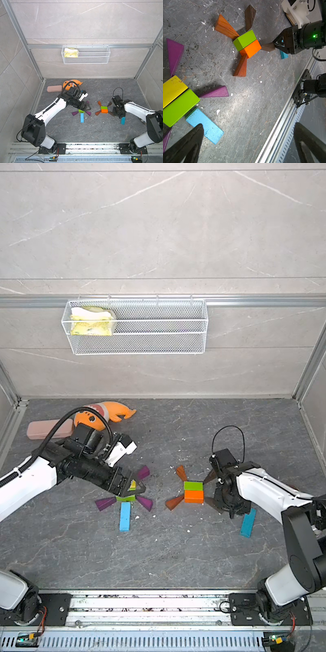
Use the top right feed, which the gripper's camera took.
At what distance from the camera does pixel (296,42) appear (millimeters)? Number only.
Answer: 230
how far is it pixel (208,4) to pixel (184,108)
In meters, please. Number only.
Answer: 0.232
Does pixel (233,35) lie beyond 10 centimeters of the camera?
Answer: Yes
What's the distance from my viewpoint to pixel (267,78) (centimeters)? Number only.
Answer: 32.4
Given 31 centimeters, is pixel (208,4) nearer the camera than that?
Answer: Yes
